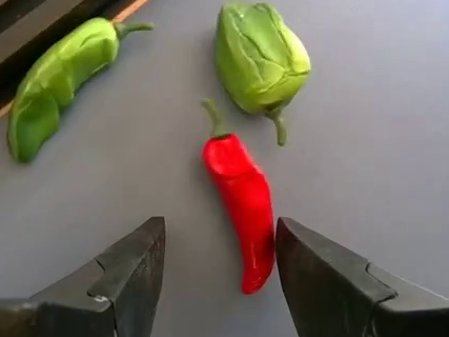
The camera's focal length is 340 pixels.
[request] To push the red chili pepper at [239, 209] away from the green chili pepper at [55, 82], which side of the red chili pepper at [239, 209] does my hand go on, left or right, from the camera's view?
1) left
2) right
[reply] 1
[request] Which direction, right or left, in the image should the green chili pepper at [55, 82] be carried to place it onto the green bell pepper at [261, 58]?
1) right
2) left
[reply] 1
